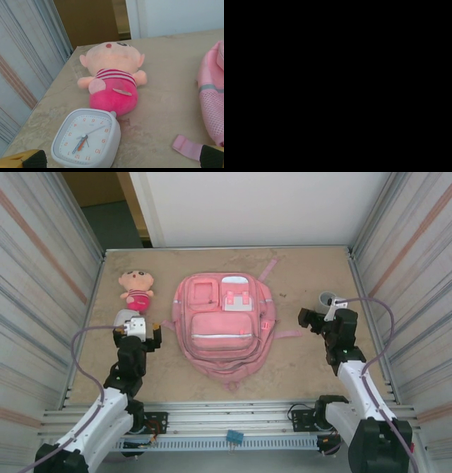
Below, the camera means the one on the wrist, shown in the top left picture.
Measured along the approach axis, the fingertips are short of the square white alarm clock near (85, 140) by 11 centimeters.
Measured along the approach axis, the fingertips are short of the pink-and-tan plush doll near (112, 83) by 18 centimeters.
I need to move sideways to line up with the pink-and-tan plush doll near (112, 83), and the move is 2 centimeters to the left.
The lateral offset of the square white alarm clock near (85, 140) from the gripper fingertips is 6 centimeters to the left.
